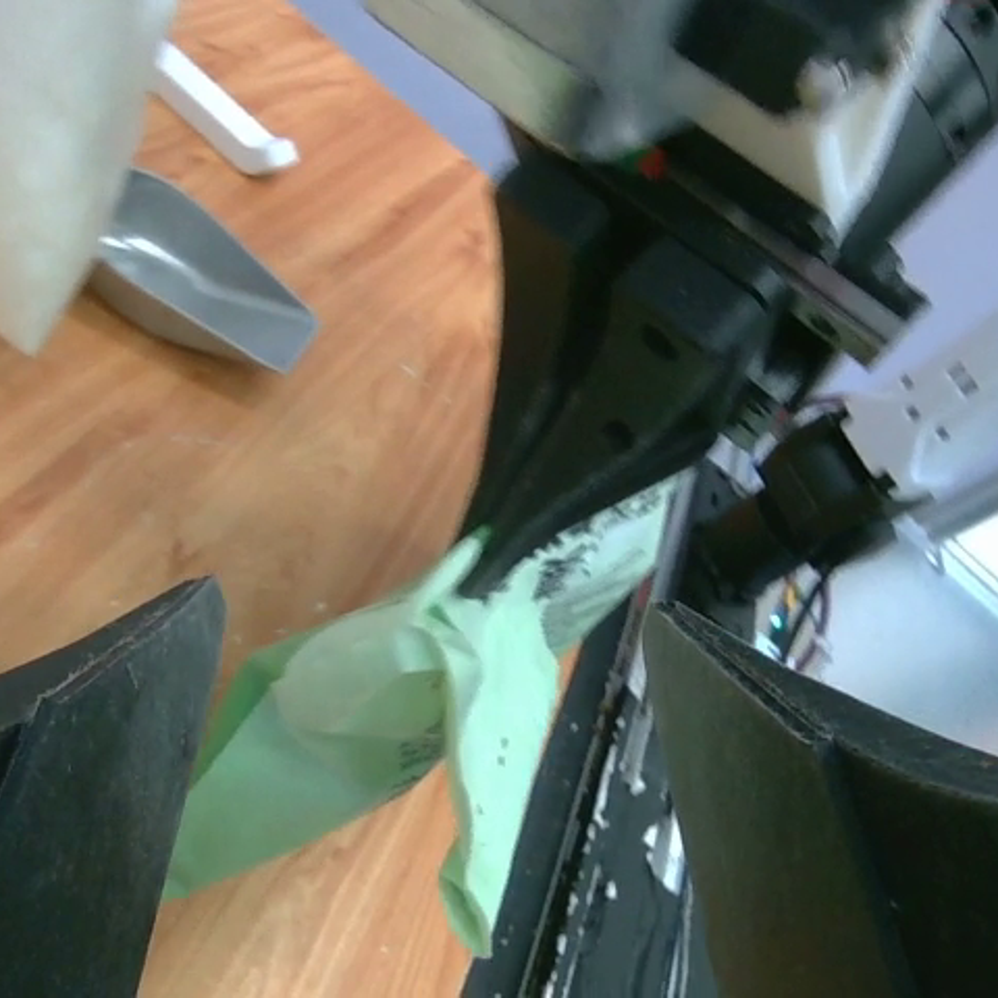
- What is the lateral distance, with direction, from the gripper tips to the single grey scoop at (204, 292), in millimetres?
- 134 mm left
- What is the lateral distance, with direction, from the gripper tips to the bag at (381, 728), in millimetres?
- 12 mm left
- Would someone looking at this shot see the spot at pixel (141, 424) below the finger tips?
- no
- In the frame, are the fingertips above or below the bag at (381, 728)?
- above
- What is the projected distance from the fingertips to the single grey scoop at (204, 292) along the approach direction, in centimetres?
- 29.7 cm
